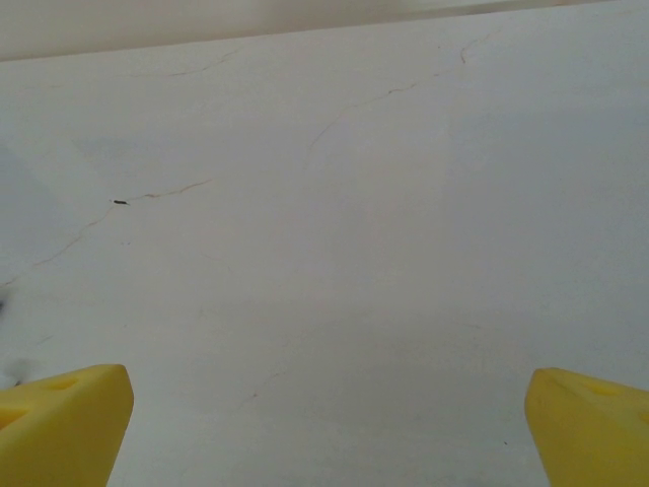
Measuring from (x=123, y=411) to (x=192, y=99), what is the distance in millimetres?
304

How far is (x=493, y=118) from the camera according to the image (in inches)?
10.01

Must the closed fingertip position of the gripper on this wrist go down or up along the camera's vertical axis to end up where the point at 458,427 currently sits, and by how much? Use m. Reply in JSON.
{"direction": "down", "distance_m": 0.034}

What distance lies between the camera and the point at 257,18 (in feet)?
1.355

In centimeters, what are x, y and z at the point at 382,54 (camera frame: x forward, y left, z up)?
(33.1, -5.0, 15.8)

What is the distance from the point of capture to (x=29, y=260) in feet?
0.812

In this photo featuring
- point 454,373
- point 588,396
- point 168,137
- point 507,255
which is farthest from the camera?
point 168,137

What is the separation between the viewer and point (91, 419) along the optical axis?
80mm

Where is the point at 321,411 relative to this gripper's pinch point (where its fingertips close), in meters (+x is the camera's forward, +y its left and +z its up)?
(0.065, 0.002, -0.033)

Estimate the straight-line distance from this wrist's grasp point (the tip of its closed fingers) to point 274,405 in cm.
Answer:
8.0

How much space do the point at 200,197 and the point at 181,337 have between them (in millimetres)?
99

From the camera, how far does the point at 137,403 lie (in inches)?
6.88

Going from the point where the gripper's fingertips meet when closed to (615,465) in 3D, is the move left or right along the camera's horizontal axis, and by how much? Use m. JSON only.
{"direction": "right", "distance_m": 0.048}

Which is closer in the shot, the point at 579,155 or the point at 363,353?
the point at 363,353

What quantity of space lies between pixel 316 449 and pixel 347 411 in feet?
0.060

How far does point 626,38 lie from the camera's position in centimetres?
28.4

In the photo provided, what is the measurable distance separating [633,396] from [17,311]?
274 mm

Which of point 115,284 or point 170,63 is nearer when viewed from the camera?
point 115,284

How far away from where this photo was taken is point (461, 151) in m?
0.240

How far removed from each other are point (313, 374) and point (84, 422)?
10.3 cm

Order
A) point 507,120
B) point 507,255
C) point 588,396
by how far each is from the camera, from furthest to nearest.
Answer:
point 507,120
point 507,255
point 588,396

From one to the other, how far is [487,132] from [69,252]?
270 mm

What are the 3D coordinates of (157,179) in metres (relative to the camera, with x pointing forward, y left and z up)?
(0.278, 0.115, 0.045)

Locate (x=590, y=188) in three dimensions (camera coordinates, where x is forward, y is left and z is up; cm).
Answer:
(20.5, -13.9, 2.9)

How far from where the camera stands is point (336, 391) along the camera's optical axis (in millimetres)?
163

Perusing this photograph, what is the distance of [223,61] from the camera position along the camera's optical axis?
1.234ft

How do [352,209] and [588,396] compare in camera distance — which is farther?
[352,209]
